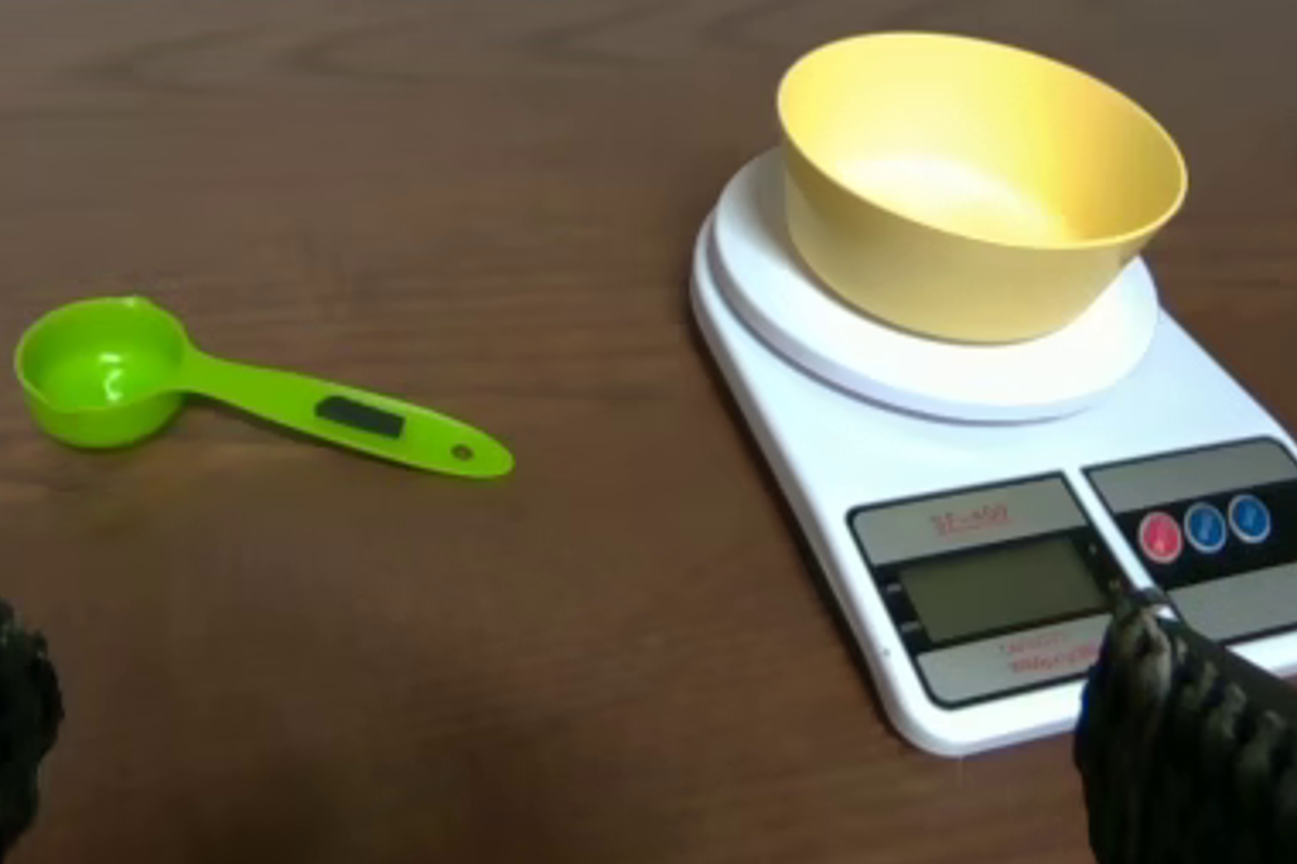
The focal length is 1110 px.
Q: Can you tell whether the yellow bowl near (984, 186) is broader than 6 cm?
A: Yep
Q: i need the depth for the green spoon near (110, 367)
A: ~32.6 cm
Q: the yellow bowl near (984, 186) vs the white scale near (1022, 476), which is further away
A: The yellow bowl
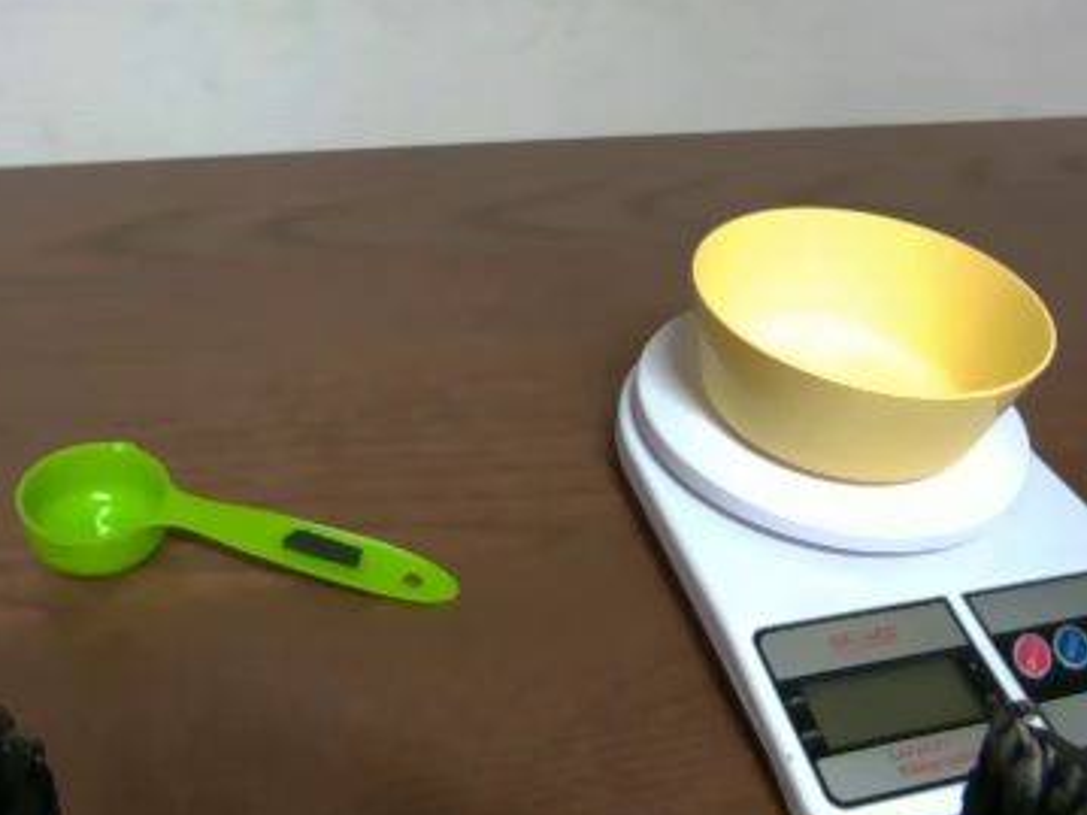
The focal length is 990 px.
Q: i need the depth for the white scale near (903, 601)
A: ~30.3 cm
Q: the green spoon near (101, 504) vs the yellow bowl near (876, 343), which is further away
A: The yellow bowl
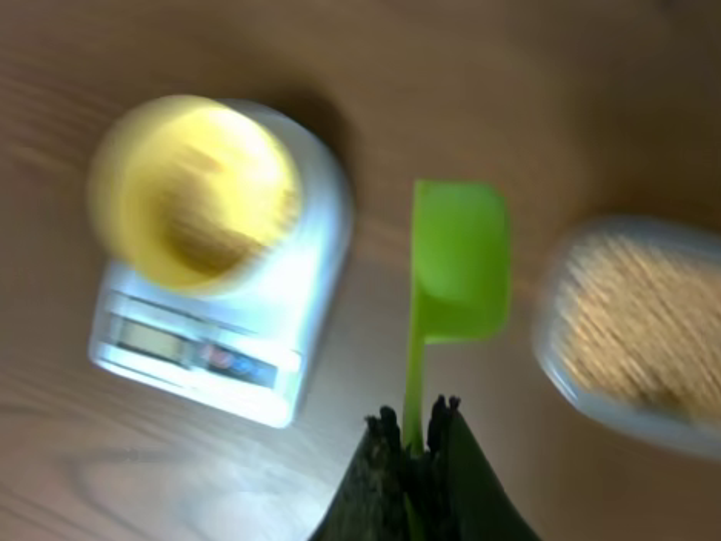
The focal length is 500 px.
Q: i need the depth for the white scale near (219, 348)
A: ~36.8 cm
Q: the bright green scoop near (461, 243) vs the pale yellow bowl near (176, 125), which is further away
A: The pale yellow bowl
